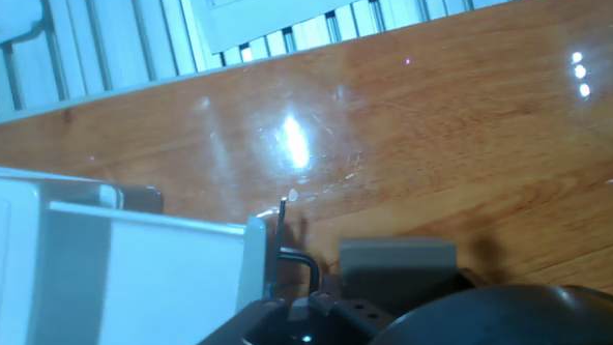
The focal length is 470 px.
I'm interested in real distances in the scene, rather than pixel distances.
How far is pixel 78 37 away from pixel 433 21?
351mm

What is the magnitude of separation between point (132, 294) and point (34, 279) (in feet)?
0.32

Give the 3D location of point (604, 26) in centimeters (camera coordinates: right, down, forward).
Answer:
(29.5, -14.4, 45.9)

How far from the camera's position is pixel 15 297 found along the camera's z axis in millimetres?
253

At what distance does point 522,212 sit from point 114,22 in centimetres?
44.1

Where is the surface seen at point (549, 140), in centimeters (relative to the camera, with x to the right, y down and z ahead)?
(23.7, -3.1, 45.5)

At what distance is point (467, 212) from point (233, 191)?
0.23 m

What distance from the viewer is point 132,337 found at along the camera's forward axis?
0.34 metres

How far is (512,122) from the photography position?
456mm

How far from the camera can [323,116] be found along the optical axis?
459mm

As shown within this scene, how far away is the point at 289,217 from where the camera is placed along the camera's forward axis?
1.491ft

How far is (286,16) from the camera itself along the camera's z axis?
1.521 feet

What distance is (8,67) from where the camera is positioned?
469 millimetres

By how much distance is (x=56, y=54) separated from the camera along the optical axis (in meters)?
0.47

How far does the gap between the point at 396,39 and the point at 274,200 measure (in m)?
0.20

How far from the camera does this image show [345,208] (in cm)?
45.4

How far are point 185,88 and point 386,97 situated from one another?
197 millimetres

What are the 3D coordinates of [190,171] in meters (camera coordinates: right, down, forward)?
(-0.113, -0.001, 0.458)
